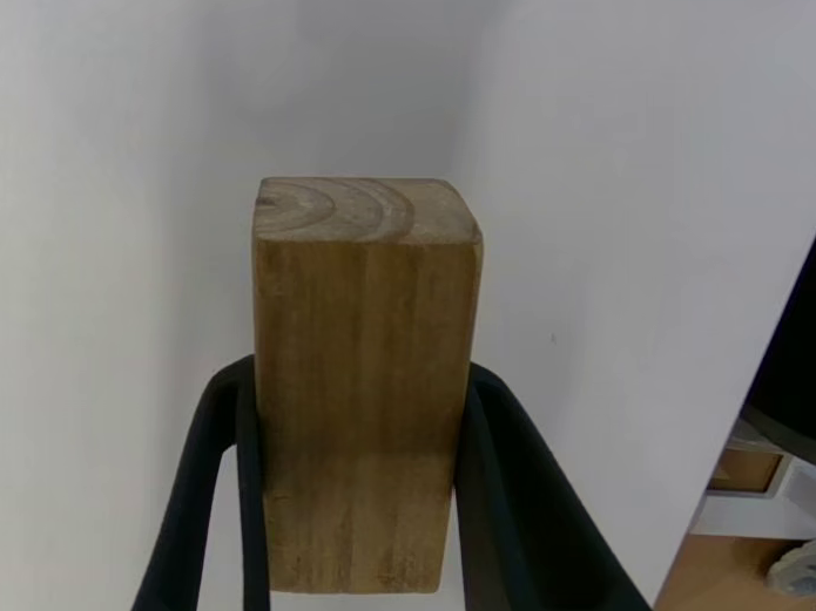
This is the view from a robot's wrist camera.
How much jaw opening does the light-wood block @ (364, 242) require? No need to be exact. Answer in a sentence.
To fit around the light-wood block @ (364, 242), the fingers should spread 1 in.
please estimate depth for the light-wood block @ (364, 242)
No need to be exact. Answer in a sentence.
The depth of the light-wood block @ (364, 242) is 4 in.
